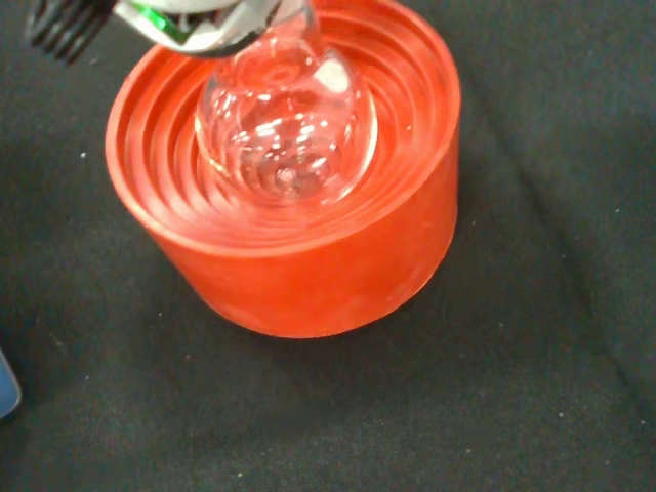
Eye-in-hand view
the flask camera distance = 16.4 cm
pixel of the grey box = not in view
